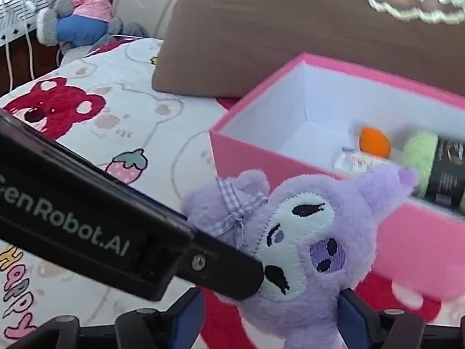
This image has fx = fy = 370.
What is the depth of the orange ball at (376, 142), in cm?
45.7
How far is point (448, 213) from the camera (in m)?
0.376
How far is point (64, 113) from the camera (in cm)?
58.2
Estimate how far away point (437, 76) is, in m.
0.398
